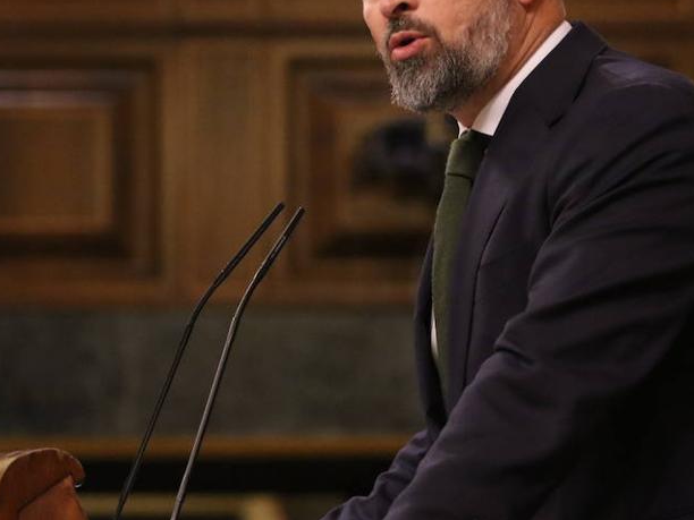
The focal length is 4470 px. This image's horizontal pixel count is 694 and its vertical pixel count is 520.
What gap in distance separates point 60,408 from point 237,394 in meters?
0.50

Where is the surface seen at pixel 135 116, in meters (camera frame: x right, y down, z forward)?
(-0.62, -0.42, 13.15)

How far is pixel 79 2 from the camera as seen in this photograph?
13248 millimetres

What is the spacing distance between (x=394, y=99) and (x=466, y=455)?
986mm

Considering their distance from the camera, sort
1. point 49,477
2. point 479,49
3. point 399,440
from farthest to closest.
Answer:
point 399,440, point 479,49, point 49,477

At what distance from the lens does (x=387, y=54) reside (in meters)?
4.60

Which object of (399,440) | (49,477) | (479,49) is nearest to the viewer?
(49,477)

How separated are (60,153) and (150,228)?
0.35 metres

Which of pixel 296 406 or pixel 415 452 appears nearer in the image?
pixel 415 452

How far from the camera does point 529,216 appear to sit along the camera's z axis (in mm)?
4270

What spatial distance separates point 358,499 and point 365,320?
809cm

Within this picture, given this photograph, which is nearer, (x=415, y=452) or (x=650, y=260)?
(x=650, y=260)

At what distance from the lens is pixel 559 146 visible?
4259mm

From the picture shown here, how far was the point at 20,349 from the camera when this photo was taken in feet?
41.8

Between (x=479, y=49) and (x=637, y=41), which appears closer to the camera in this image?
(x=479, y=49)

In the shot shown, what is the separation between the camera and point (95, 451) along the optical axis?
12.6 metres

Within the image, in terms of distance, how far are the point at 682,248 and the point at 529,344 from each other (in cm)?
20

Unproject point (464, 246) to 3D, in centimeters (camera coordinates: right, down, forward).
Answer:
(12, -1, 443)

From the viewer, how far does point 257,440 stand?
41.1 feet

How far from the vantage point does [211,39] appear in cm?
1315

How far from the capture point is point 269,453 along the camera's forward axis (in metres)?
12.6

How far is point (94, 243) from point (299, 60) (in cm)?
82

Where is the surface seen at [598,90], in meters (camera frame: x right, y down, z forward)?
(0.24, -0.16, 4.33)
